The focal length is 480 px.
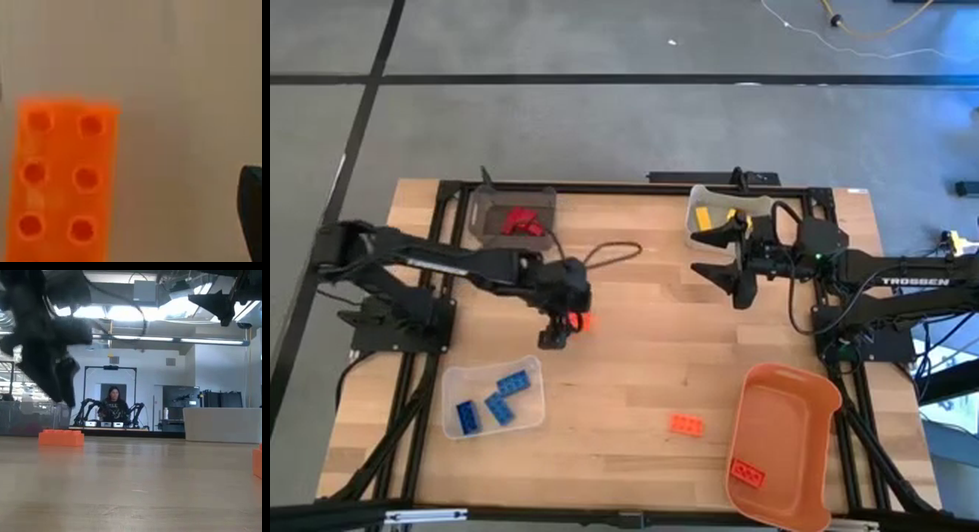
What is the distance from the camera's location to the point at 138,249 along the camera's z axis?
17.6 centimetres

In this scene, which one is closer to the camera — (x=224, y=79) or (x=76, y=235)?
(x=76, y=235)

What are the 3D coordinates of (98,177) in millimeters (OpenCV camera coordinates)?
(-11, 15, 150)

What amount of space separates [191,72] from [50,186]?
0.231 ft

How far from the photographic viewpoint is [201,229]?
0.179 metres

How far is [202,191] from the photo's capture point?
0.590 feet

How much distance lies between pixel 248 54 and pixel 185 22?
0.027 meters

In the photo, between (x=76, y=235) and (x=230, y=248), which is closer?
(x=76, y=235)

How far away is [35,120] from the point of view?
0.486ft

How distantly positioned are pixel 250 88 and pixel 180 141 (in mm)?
33

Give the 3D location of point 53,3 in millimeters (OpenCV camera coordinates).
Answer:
(-30, -49, 177)

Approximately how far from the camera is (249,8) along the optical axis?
18.6 cm

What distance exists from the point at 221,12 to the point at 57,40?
0.064 metres

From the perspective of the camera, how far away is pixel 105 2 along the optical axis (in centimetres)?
17.9

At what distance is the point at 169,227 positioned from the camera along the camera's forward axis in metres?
0.178

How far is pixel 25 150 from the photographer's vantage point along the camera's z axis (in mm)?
148

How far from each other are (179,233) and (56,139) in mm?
61

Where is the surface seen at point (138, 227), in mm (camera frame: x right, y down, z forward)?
(2, 35, 176)

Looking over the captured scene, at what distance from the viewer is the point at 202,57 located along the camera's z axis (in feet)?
0.599
